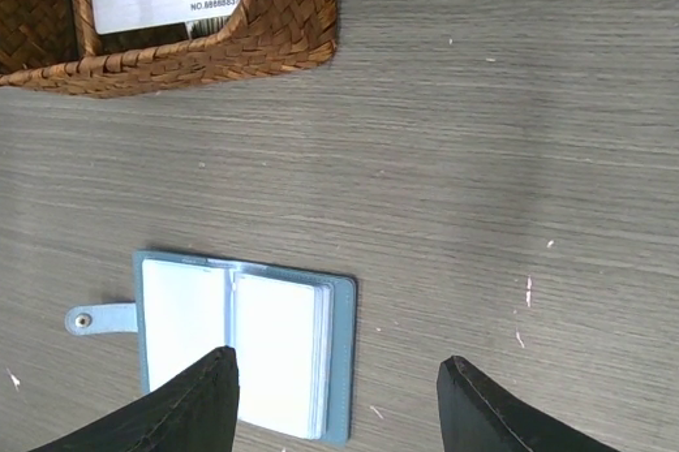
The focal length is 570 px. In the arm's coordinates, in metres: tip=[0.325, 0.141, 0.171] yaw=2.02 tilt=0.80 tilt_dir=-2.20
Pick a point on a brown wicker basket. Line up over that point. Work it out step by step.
Brown wicker basket: at (33, 44)
Going straight down, the gripper lands at: (479, 277)
Gap right in the image ≈ -0.260 m
Gap up in the image ≈ 0.128 m
Image right, in the arm's axes = (cos(yaw), sin(yaw)) = (cos(2.02), sin(2.02)) = (-0.434, 0.901)
Image up, in the arm's axes = (-sin(yaw), cos(yaw)) = (-0.901, -0.434)
Move = gap right × image right + gap up × image up = -0.260 × (-0.434, 0.901) + 0.128 × (-0.901, -0.434) = (-0.002, -0.290) m
Target = tip + move = (0.325, 0.141) + (-0.002, -0.290) = (0.323, -0.149) m
Length of the move = √((-0.002)² + (-0.290)²) = 0.290 m
Lined up before the move (within 0.02 m)? 0.290 ≥ 0.02, so no
